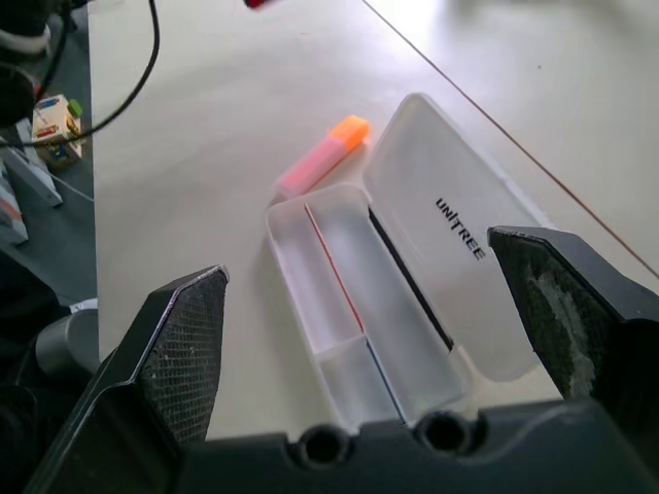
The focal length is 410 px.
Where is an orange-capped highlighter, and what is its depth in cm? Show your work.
Position in the image: (348, 134)
Edge pixels: (314, 147), (331, 167)
Size in pixels = √((331 - 314)² + (167 - 147)²) = 26 px
Real size ≈ 2.5 cm
Depth = focal length · real size / size in pixels = 410 · 2.5 / 26 = 39.4 cm
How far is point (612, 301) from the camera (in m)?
0.061
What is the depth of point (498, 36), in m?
0.510
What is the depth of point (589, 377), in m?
0.065
